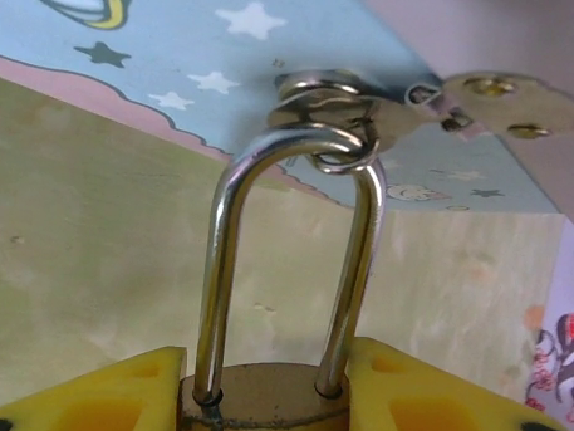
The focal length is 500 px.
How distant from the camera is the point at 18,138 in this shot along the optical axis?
0.091 metres

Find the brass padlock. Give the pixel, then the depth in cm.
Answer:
[259,427], 7.4 cm

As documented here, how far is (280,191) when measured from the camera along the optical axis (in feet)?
0.508

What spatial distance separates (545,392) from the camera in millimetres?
535

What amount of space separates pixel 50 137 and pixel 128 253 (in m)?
0.033

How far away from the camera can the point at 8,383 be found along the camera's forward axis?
99 mm

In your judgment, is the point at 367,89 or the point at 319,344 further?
the point at 319,344

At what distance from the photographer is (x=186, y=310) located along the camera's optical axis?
133mm

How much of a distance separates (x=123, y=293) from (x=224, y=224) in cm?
6.3

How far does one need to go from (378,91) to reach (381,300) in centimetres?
17.0

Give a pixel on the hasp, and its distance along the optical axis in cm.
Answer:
[325, 123], 6.1 cm

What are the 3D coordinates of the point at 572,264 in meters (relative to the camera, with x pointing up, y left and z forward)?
(-0.051, -0.298, 0.538)

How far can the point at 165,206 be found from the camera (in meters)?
0.122

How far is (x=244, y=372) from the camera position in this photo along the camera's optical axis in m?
0.085

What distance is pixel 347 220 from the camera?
0.188 m

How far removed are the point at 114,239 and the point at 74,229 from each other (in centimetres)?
1.1

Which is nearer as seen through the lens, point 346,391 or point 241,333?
point 346,391

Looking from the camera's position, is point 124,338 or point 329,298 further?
point 329,298

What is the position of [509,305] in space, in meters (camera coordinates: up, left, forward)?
(-0.067, -0.166, 0.383)
